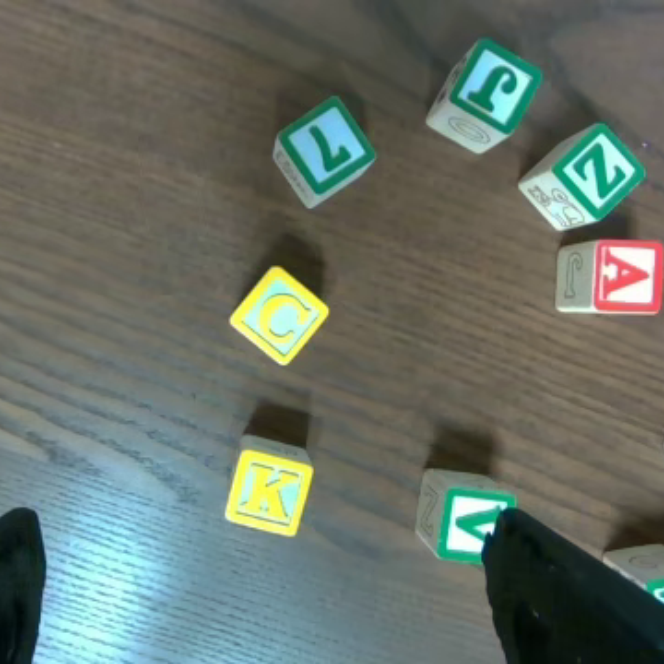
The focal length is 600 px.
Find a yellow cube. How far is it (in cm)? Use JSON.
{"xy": [279, 316], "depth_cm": 24.0}
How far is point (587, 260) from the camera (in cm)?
25.0
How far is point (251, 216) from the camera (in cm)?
26.9
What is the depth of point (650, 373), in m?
0.278
